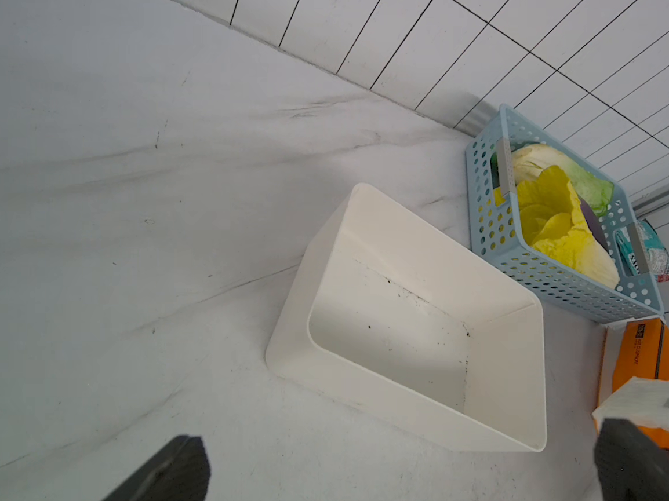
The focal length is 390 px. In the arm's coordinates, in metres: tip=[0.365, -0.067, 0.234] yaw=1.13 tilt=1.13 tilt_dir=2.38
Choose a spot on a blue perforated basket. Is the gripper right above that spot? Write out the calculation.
Blue perforated basket: at (563, 286)
Going straight down, the gripper lands at: (189, 473)
Error right in the picture ~ 0.375 m
Error up in the picture ~ 0.190 m
Picture right, in the arm's axes = (cos(yaw), sin(yaw)) = (cos(1.13), sin(1.13)) = (0.427, 0.904)
Picture up, in the arm's axes = (-sin(yaw), cos(yaw)) = (-0.904, 0.427)
Move = error right * picture right + error up * picture up = 0.375 * (0.427, 0.904) + 0.190 * (-0.904, 0.427) = (-0.012, 0.420) m
Target = tip + move = (0.365, -0.067) + (-0.012, 0.420) = (0.353, 0.353) m
Distance to move = sqrt((-0.012)**2 + 0.420**2) = 0.420 m
Lined up (within 0.02 m)? 0.420 >= 0.02, so no
